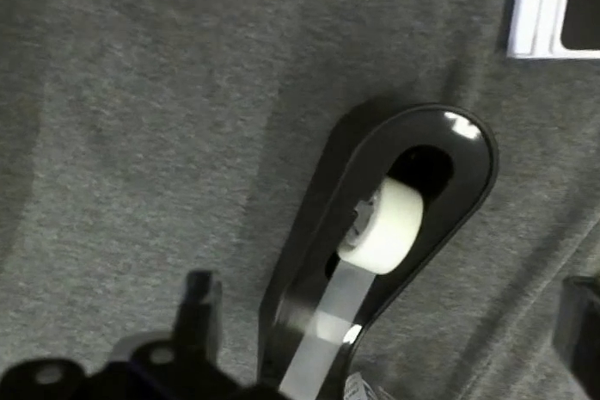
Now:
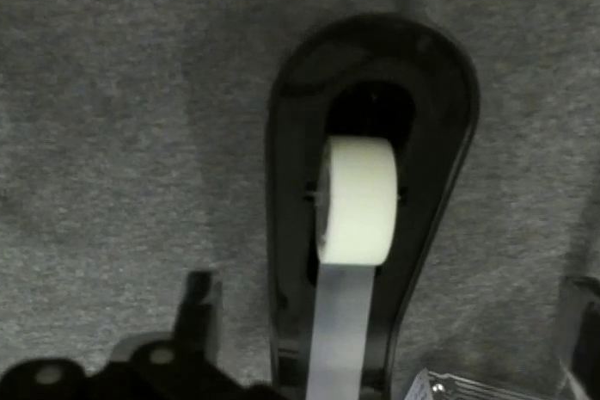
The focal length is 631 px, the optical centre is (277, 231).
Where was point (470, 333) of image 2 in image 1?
[397, 356]
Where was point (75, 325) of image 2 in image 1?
[105, 250]
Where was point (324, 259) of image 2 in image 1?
[346, 258]
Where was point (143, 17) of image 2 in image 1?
[269, 40]
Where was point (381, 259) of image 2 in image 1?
[386, 271]
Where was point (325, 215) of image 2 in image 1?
[362, 228]
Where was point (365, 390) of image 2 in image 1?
[336, 363]
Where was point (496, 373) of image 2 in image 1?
[403, 393]
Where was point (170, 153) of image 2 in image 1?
[243, 144]
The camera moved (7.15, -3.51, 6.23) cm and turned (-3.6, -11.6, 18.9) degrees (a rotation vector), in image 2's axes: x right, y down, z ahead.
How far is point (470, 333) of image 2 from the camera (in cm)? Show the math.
Match in image 1: (397, 356)
Lens distortion: small
Corrected for the turn = (397, 356) rotated by (3.6, 11.6, -18.9) degrees = (563, 253)
Shift in x = 563 - 470 = 93 px
Pixels from centre = 563 - 277 = 286 px
Depth = (focal length * move right - pixels from centre * move ahead) / shift = (631 * 7.15 - 286 * 6.23) / 93 = (4511.65 - 1781.78) / 93 = 2729.87 / 93 = 29.4 cm
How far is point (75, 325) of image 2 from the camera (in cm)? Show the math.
Match in image 1: (105, 250)
Lens distortion: small
Corrected for the turn = (105, 250) rotated by (3.6, 11.6, -18.9) degrees = (243, 243)
Shift in x = 243 - 75 = 168 px
Pixels from centre = 243 - 277 = -34 px
Depth = (focal length * move right - pixels from centre * move ahead) / shift = (631 * 7.15 - (-34) * 6.23) / 168 = (4511.65 - (-211.82)) / 168 = 4723.47 / 168 = 28.1 cm
